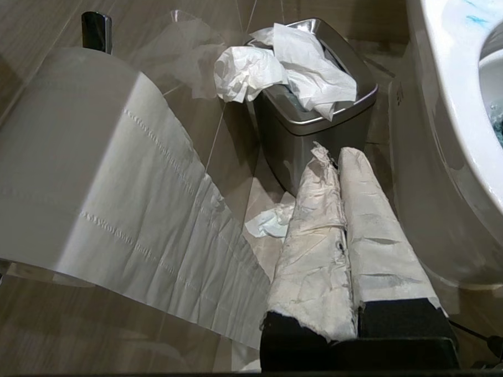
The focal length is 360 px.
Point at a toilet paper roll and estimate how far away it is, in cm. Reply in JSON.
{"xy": [57, 161], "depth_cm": 14.9}
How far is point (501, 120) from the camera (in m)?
0.61
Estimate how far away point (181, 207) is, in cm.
23.4
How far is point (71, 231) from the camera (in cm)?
14.5
